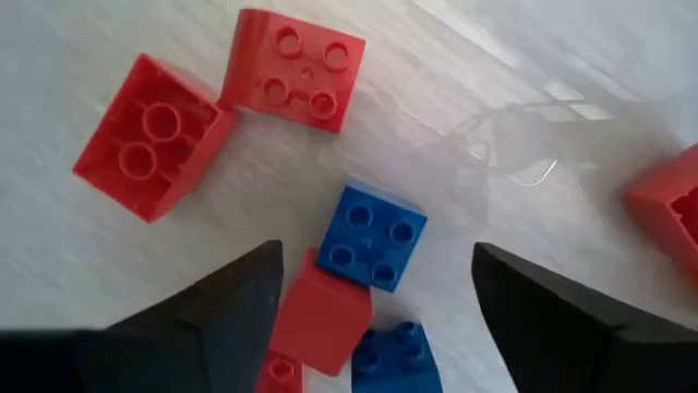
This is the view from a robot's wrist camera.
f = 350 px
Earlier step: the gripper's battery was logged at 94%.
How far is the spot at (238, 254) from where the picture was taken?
15.3 centimetres
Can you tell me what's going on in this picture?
A dark two-fingered gripper hovers over red and blue toy building bricks scattered on a pale surface.
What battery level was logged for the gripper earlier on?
The gripper's battery was logged at 94%.
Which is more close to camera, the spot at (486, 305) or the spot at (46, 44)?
The spot at (486, 305)
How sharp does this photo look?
Somewhat soft, with blurry gripper fingers
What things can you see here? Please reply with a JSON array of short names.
["red toy bricks", "blue toy bricks", "dark gripper fingers", "pale surface"]
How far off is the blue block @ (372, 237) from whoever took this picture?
12.7 centimetres
